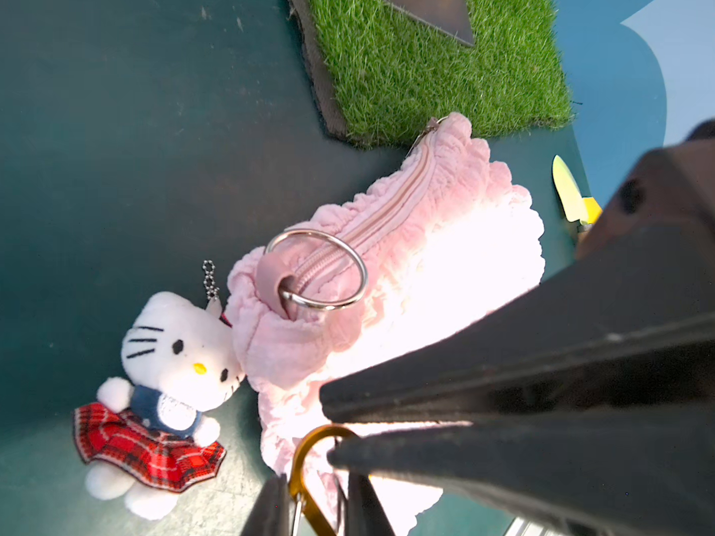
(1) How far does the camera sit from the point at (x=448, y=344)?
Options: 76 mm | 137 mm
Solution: 76 mm
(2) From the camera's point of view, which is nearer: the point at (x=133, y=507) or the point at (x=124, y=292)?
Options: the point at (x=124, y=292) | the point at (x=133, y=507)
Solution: the point at (x=133, y=507)
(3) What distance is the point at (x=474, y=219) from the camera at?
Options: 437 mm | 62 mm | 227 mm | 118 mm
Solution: 227 mm
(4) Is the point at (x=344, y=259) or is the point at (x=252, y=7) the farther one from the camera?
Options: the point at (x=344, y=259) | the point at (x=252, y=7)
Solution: the point at (x=252, y=7)
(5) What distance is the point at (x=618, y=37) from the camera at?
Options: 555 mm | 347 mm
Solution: 555 mm
